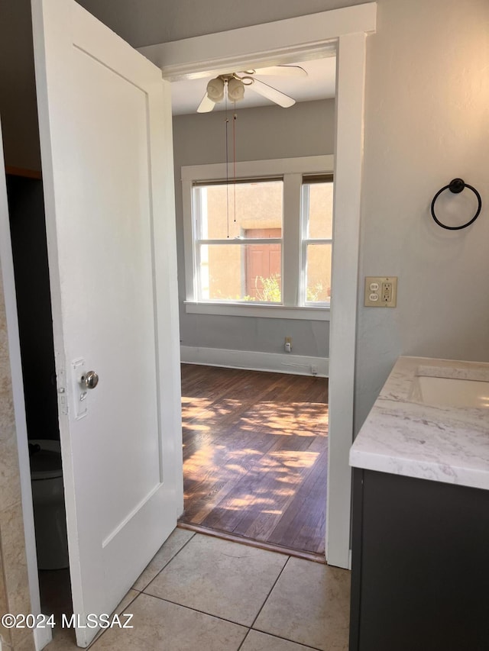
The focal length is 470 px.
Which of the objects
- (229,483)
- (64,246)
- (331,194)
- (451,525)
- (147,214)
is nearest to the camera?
(451,525)

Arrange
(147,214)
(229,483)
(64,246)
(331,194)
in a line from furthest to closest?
1. (331,194)
2. (229,483)
3. (147,214)
4. (64,246)

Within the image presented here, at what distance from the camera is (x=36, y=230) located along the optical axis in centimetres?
212

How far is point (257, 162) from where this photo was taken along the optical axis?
15.5 ft

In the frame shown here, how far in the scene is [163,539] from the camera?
2094 mm

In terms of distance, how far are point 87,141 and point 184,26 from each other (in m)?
0.83

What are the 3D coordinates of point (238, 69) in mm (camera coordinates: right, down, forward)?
(-23, -1040, 1895)

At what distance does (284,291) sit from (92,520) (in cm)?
361

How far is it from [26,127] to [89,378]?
1.28 metres

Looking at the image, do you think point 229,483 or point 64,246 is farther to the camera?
point 229,483

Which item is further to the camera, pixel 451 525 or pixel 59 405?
pixel 59 405

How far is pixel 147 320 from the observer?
189cm

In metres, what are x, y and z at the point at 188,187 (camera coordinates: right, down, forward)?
(-0.61, -1.51, 5.10)

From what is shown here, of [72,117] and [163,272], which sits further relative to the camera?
[163,272]

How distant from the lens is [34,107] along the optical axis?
204 centimetres

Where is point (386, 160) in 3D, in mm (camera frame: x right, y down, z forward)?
(518, -603, 1708)

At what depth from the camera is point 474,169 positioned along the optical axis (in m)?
1.62

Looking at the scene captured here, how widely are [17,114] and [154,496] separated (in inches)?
69.1

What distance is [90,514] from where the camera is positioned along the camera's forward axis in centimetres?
152

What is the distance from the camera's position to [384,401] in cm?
129

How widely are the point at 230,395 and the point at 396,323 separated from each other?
8.70ft

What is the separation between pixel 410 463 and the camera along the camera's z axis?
0.93m

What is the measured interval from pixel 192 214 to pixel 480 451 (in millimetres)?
4557
